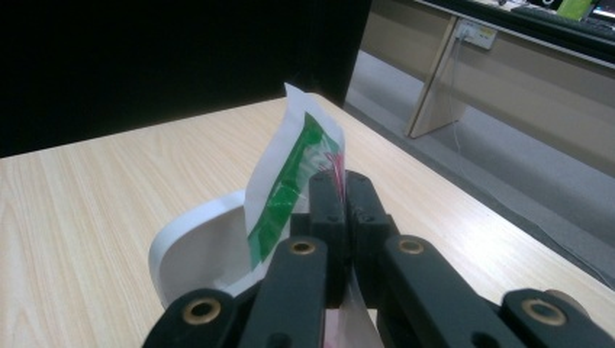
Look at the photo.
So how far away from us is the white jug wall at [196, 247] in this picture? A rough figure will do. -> It's roughly 0.15 m from the lens.
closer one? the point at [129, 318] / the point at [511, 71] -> It looks like the point at [129, 318] is nearer.
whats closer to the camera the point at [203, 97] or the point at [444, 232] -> the point at [444, 232]
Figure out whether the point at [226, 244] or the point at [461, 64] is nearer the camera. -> The point at [226, 244] is closer to the camera.
